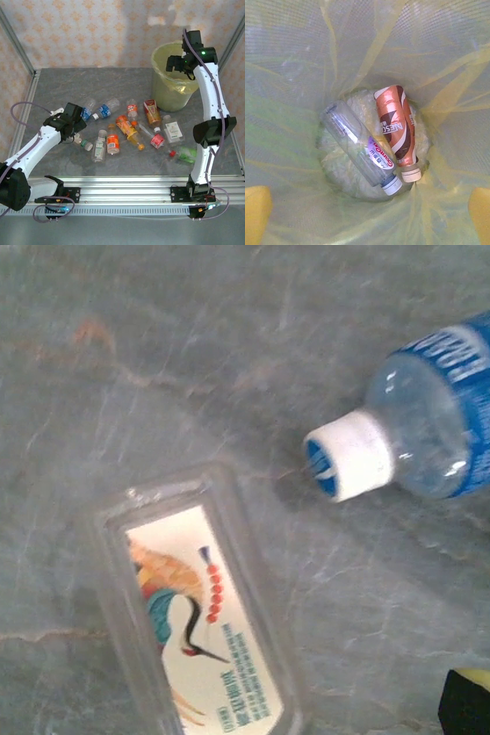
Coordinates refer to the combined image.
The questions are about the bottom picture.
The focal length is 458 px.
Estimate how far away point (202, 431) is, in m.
0.206
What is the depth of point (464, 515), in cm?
21.7
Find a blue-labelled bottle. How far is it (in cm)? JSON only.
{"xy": [459, 402], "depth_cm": 15.3}
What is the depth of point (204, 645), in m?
0.142
